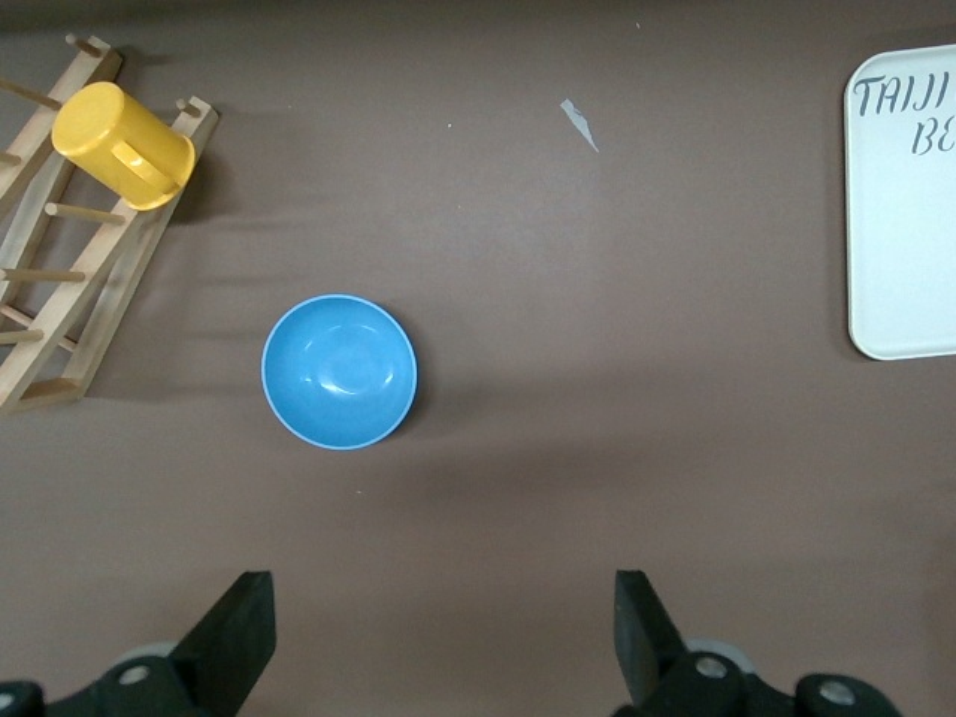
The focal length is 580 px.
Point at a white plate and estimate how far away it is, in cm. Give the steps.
Position in the image: (901, 141)
Edges: (899, 51), (899, 357)
Size in pixels = 357 − 51 = 306 px
Real size ≈ 26.6 cm
Distance from the camera = focal length × real size ÷ size in pixels = 580 × 26.6 ÷ 306 = 50.4 cm
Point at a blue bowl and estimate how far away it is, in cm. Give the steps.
Position in the image: (339, 372)
Edges: (262, 371), (416, 371)
Size in pixels = 416 − 262 = 154 px
Real size ≈ 13.1 cm
Distance from the camera = focal length × real size ÷ size in pixels = 580 × 13.1 ÷ 154 = 49.3 cm
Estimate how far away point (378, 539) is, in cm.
56.4
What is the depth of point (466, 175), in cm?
52.1
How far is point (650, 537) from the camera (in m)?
0.555
